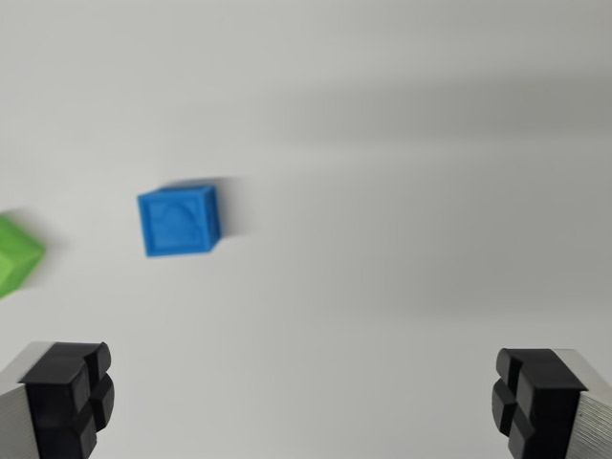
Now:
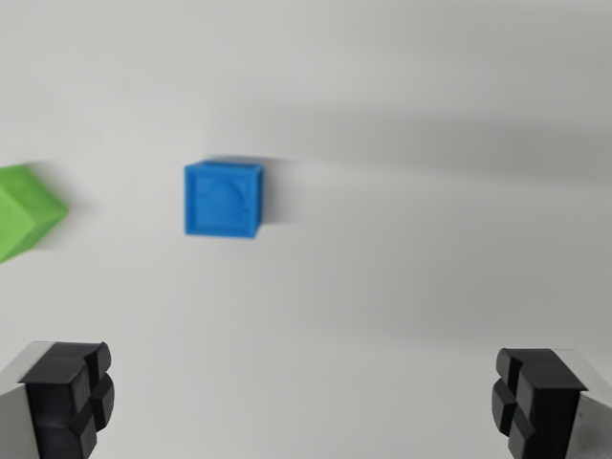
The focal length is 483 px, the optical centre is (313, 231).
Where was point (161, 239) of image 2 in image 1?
[132, 264]
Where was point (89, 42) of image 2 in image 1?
[43, 97]
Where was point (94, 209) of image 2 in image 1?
[68, 246]
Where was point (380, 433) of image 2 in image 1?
[360, 417]
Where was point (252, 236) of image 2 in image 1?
[209, 250]
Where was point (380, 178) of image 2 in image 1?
[322, 182]
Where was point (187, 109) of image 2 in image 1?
[139, 144]
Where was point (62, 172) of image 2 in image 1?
[36, 216]
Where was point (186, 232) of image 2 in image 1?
[148, 255]
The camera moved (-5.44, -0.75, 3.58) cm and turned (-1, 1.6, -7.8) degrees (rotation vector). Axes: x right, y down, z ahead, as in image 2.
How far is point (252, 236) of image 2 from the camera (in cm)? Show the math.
Match in image 1: (209, 250)
Lens distortion: small
Without the rotation = (209, 250) rotated by (1, -1.6, 7.8) degrees = (194, 226)
Parallax in x = 194 − 252 = -58 px
Pixels from centre = 194 − 313 = -119 px
Depth = (focal length × move right − pixels from centre × move ahead) / parallax = (483 × (-5.44) − (-119) × 3.58) / (-58) = (-2627.52 − (-426.02)) / (-58) = -2201.5 / (-58) = 38.0 cm
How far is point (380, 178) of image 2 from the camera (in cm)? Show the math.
Match in image 1: (322, 182)
Lens distortion: small
Without the rotation = (322, 182) rotated by (1, -1.6, 7.8) degrees = (316, 174)
Parallax in x = 316 − 380 = -64 px
Pixels from centre = 316 − 313 = 3 px
Depth = (focal length × move right − pixels from centre × move ahead) / parallax = (483 × (-5.44) − 3 × 3.58) / (-64) = (-2627.52 − 10.74) / (-64) = -2638.26 / (-64) = 41.2 cm
